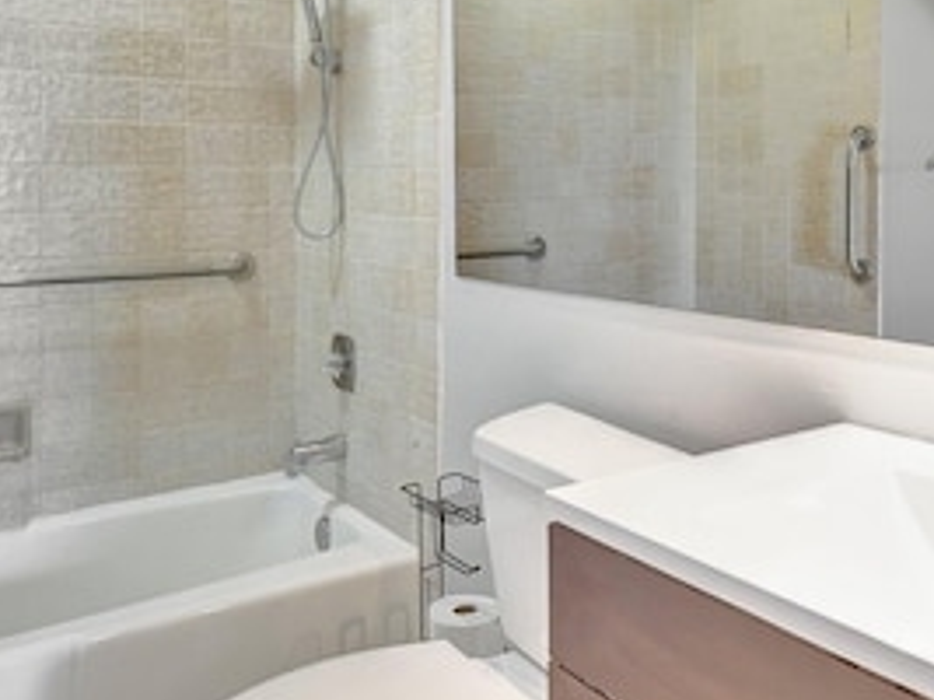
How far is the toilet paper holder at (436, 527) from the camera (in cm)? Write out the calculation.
Edges: (415, 481), (445, 592)
Real size ≈ 25.1 cm
Size in pixels = √((445 − 415)² + (592 − 481)²) = 115 px
Focal length ≈ 1000 px
Depth = focal length × real size ÷ size in pixels = 1000 × 25.1 ÷ 115 = 218.3 cm
